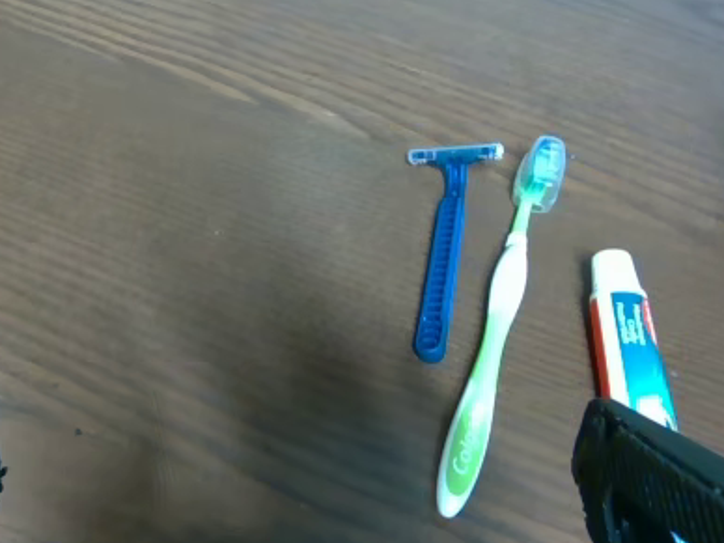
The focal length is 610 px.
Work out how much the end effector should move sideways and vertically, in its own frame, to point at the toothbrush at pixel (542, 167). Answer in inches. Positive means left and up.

-5.0, -1.2

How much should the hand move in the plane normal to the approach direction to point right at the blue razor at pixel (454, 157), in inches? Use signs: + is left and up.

-3.5, -1.2

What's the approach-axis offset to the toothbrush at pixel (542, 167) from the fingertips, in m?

0.197

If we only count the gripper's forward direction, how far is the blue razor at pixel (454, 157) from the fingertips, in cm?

21.0

